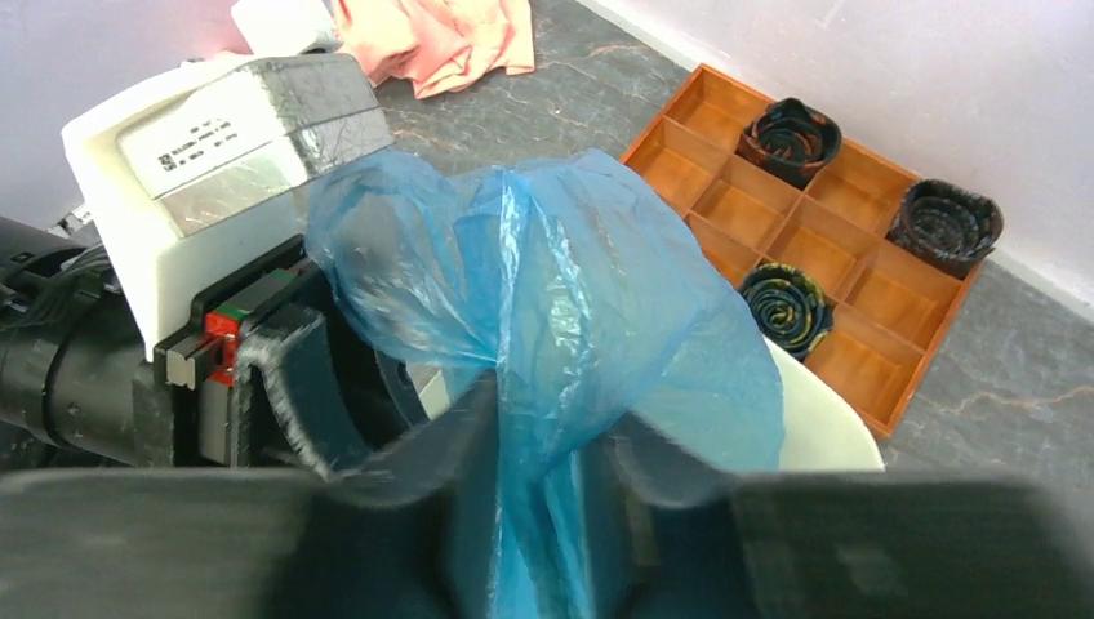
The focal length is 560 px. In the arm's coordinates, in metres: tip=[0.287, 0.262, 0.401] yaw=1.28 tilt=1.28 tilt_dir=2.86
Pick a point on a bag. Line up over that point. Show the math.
Bag: at (568, 283)
Going straight down, the gripper lands at: (538, 373)
Error right in the picture ~ 0.008 m
Error up in the picture ~ 0.010 m
Picture right, in the arm's axes = (cos(yaw), sin(yaw)) = (cos(1.28), sin(1.28)) = (0.287, 0.958)
Picture up, in the arm's axes = (-sin(yaw), cos(yaw)) = (-0.958, 0.287)
Move = error right * picture right + error up * picture up = 0.008 * (0.287, 0.958) + 0.010 * (-0.958, 0.287) = (-0.007, 0.011) m
Goal = tip + move = (0.287, 0.262) + (-0.007, 0.011) = (0.280, 0.273) m
Length of the move = sqrt((-0.007)**2 + 0.011**2) = 0.013 m
Lined up to begin with (within 0.02 m)? 0.013 < 0.02, so yes
